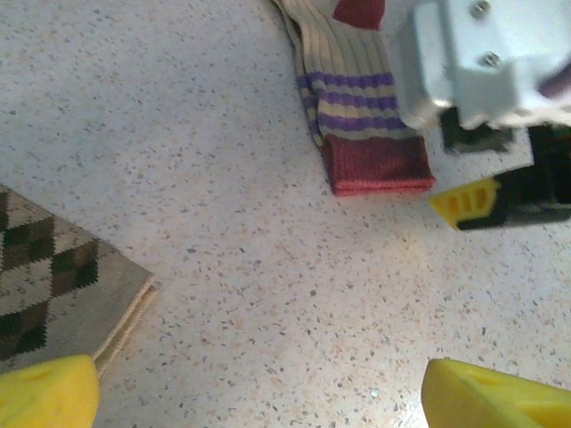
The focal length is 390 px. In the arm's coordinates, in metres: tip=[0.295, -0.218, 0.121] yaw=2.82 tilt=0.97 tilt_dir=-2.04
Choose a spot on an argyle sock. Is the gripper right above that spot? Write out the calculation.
Argyle sock: pixel (16, 267)
Where the gripper would land: (212, 408)
Gap right in the picture ≈ -0.103 m
Gap up in the picture ≈ 0.059 m
Picture right, in the arm's axes = (cos(yaw), sin(yaw)) = (cos(2.82), sin(2.82)) = (-0.949, 0.316)
Picture up, in the arm's axes = (-sin(yaw), cos(yaw)) = (-0.316, -0.949)
Move = gap right × picture right + gap up × picture up = -0.103 × (-0.949, 0.316) + 0.059 × (-0.316, -0.949) = (0.079, -0.089) m
Goal = tip + move = (0.295, -0.218) + (0.079, -0.089) = (0.374, -0.307) m
Length of the move = √(0.079² + (-0.089)²) = 0.119 m
Lined up (within 0.02 m)? 0.119 ≥ 0.02, so no
